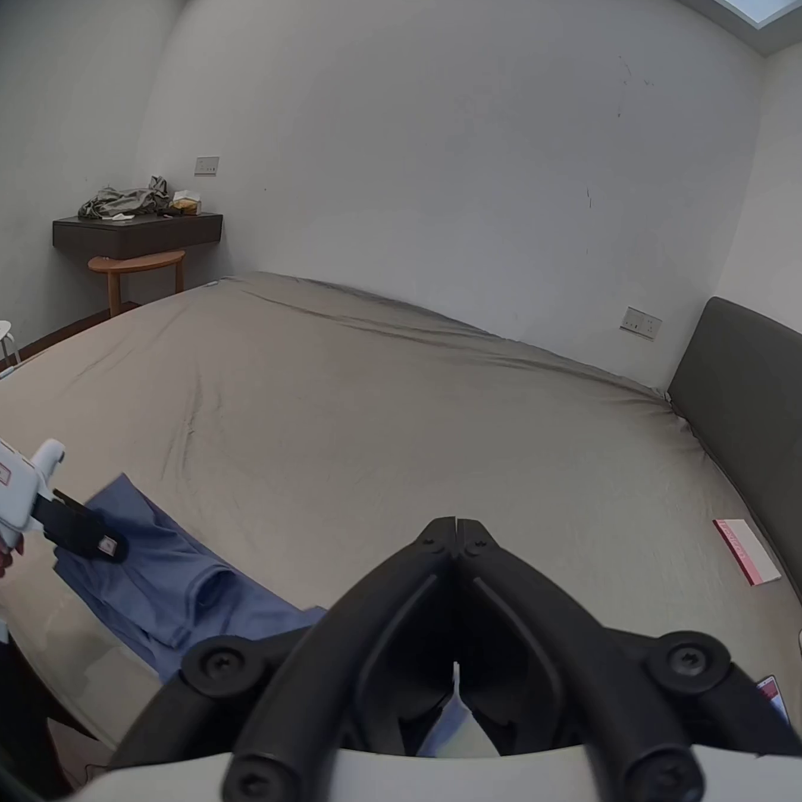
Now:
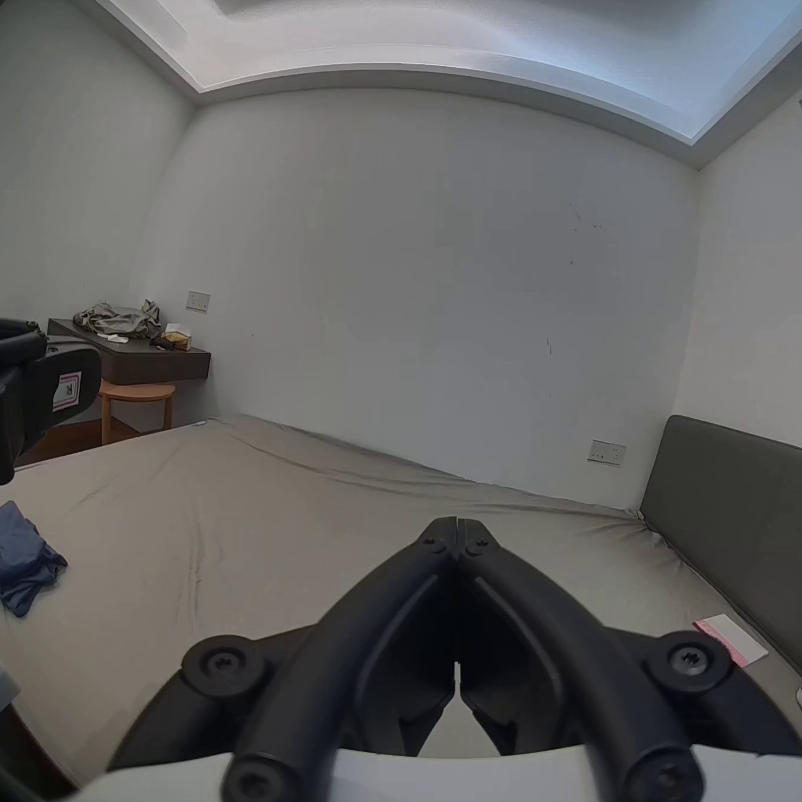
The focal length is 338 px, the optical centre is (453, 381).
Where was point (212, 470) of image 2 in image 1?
[219, 325]
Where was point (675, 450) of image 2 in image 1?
[712, 338]
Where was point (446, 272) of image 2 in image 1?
[477, 113]
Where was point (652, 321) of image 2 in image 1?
[702, 193]
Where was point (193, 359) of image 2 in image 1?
[204, 223]
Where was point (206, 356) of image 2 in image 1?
[217, 218]
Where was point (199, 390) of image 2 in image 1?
[210, 252]
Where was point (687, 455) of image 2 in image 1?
[724, 346]
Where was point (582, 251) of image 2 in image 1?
[630, 106]
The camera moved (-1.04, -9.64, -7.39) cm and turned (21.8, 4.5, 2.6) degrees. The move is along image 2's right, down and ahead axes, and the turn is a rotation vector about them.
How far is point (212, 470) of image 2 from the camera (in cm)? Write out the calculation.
In image 1: (219, 325)
Lens distortion: too large to triangulate
Estimated depth ≈ 84.9 cm
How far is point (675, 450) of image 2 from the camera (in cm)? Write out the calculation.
In image 1: (712, 338)
Lens distortion: too large to triangulate
Estimated depth ≈ 122.8 cm
